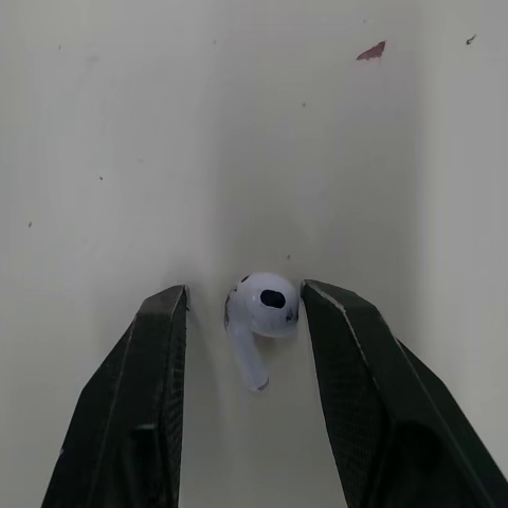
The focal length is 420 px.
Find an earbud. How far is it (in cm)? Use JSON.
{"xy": [264, 304], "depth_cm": 9.8}
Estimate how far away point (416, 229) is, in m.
0.102
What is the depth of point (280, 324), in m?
0.099
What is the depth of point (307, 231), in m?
0.101
